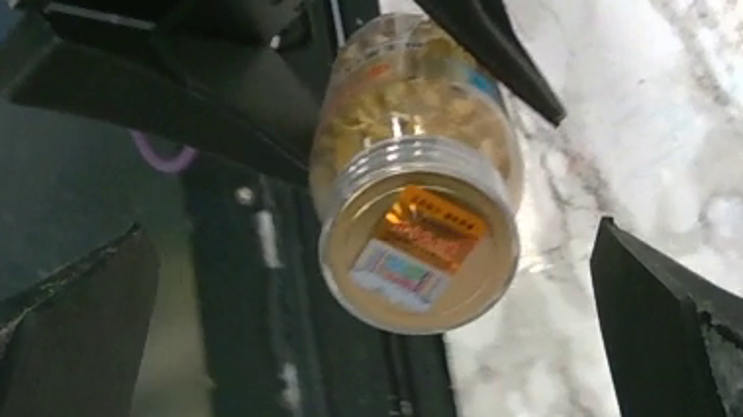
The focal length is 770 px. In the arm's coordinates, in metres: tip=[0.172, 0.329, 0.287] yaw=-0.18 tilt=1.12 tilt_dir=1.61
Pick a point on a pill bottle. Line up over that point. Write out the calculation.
Pill bottle: at (414, 169)
Spot straight below the gripper: (374, 244)
Gap right in the image ~ 0.010 m
Gap up in the image ~ 0.014 m
Image right, in the arm's axes = (cos(yaw), sin(yaw)) = (cos(-0.18), sin(-0.18)) = (0.984, -0.179)
Image up, in the arm's axes = (-sin(yaw), cos(yaw)) = (0.179, 0.984)
Move = gap right * image right + gap up * image up = 0.010 * (0.984, -0.179) + 0.014 * (0.179, 0.984) = (0.012, 0.012) m
Target = tip + move = (0.172, 0.329) + (0.012, 0.012) = (0.184, 0.341) m
Distance to move = sqrt(0.012**2 + 0.012**2) = 0.017 m
Lined up already (within 0.02 m)? 0.017 < 0.02, so yes
